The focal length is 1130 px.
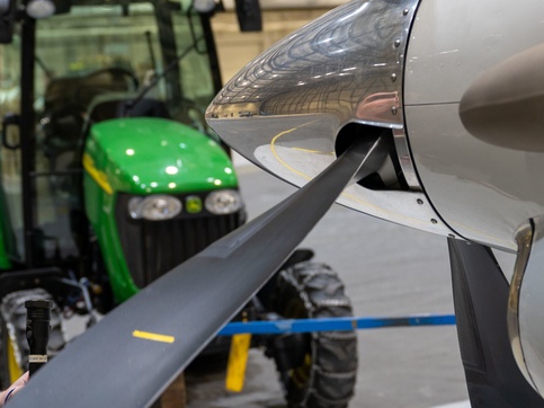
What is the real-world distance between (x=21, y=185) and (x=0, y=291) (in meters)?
0.57

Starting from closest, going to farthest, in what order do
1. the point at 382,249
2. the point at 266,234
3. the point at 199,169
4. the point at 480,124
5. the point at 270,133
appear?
the point at 480,124 → the point at 266,234 → the point at 270,133 → the point at 199,169 → the point at 382,249

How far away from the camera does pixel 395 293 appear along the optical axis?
27.5 feet

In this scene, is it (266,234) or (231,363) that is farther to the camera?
(231,363)

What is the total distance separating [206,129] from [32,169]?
3.87ft

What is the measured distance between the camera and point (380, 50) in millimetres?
2398

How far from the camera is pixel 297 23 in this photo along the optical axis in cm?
2398

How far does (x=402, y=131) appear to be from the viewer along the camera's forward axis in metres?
2.36

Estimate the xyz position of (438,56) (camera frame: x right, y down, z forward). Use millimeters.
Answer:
(330, -291, 2247)

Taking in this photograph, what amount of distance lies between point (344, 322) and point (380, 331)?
2.20 metres

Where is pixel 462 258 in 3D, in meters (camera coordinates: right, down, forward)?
(0.50, 0.14, 2.98)

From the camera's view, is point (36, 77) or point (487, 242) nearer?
point (487, 242)

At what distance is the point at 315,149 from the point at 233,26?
20263 millimetres

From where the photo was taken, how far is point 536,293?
2053 millimetres

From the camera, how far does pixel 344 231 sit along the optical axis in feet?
37.0

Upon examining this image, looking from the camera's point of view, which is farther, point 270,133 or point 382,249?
point 382,249

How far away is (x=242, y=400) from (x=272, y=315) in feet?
1.92

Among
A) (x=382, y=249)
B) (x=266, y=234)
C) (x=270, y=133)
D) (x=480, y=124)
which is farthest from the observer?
(x=382, y=249)

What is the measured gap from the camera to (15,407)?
5.29ft

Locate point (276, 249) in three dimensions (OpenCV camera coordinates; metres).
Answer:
(0.01, 0.09, 2.12)

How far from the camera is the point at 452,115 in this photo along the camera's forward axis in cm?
225

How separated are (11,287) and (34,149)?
735 millimetres

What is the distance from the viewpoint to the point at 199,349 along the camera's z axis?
1818mm
